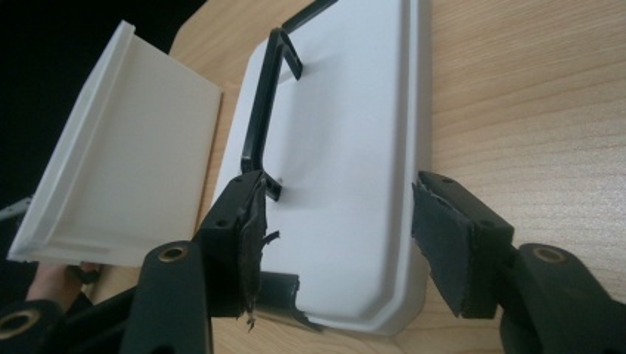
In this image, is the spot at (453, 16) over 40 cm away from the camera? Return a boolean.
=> false
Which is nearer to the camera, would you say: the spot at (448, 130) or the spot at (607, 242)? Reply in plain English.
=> The spot at (607, 242) is nearer the lens.
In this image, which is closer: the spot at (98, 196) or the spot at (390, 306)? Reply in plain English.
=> The spot at (390, 306), it seems.
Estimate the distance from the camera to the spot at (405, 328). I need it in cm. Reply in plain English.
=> About 15.9 cm.
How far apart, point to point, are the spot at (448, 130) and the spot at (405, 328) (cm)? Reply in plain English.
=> Estimated: 10.6 cm.
